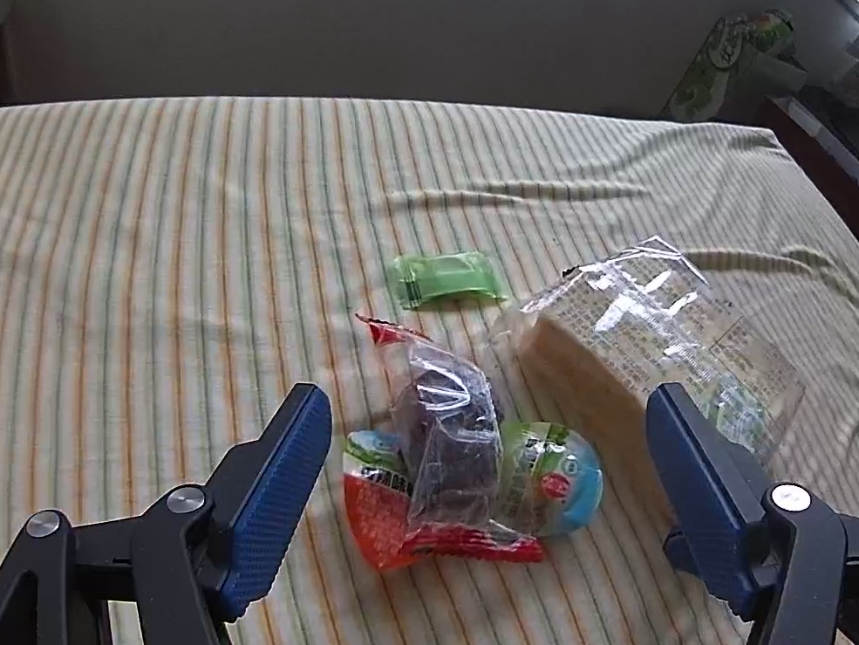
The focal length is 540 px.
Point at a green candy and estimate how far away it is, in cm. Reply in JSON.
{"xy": [447, 275], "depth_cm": 22.4}
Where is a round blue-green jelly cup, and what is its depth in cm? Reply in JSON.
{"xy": [555, 476], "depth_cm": 16.3}
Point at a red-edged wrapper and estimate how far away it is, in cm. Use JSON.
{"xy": [452, 455], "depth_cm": 14.1}
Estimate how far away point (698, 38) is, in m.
0.87
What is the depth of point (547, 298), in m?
0.20
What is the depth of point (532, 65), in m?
0.80
